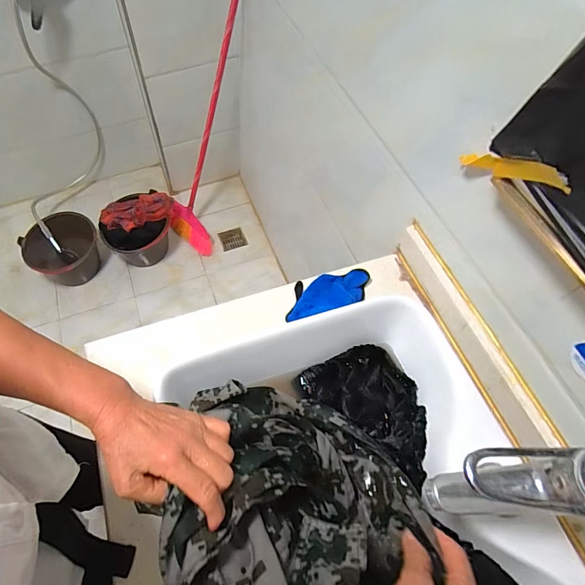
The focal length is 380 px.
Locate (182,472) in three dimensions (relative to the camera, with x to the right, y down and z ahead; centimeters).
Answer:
(-9.7, 15.4, 32.3)

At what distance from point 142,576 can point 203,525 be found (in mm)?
205

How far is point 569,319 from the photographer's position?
1.587 feet

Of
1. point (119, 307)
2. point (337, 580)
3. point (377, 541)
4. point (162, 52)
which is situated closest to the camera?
point (337, 580)

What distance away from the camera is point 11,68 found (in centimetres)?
112.8

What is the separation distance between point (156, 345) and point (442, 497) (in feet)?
1.524

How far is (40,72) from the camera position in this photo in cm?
116.5

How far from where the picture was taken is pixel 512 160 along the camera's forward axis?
43.0 centimetres

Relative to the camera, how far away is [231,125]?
1.340m

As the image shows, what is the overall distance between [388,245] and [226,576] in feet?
2.146

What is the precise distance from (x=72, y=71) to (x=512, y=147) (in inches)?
56.90

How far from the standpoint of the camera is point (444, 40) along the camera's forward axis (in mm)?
514

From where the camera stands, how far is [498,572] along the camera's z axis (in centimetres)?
45.5

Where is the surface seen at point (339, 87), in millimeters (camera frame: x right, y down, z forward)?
(86, -409, 771)

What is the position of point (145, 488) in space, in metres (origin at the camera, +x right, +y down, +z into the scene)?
(-0.135, 0.176, 0.335)

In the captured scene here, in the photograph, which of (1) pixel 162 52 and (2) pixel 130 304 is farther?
(2) pixel 130 304

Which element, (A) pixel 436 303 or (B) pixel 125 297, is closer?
(A) pixel 436 303

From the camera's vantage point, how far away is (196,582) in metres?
0.341

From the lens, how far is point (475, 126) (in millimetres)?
517

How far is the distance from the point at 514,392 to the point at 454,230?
23.7 centimetres

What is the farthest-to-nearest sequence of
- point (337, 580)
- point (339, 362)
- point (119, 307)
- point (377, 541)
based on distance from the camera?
point (119, 307)
point (339, 362)
point (377, 541)
point (337, 580)

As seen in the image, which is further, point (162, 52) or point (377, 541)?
point (162, 52)

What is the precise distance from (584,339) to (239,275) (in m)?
1.226
